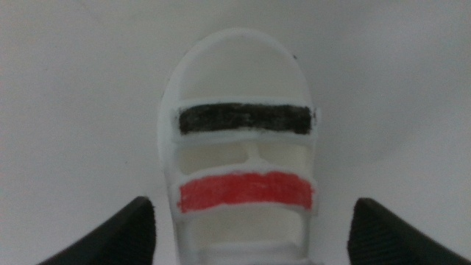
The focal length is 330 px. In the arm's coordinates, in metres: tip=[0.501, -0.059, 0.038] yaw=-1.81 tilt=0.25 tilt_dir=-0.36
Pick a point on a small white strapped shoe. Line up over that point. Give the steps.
Small white strapped shoe: at (239, 147)
Going straight down, the gripper lands at: (254, 220)
Gap right in the image ~ -0.006 m
Gap up in the image ~ 0.028 m
Image right, in the arm's axes = (cos(yaw), sin(yaw)) = (cos(-1.81), sin(-1.81)) = (-0.237, -0.972)
Image up, in the arm's axes = (-sin(yaw), cos(yaw)) = (0.972, -0.237)
Move = gap right * image right + gap up * image up = -0.006 * (-0.237, -0.972) + 0.028 * (0.972, -0.237) = (0.029, -0.001) m
Target = tip + move = (0.501, -0.059) + (0.029, -0.001) = (0.530, -0.060) m
Distance to move = sqrt(0.029**2 + (-0.001)**2) = 0.029 m
Already lined up (within 0.02 m)? 0.029 >= 0.02, so no
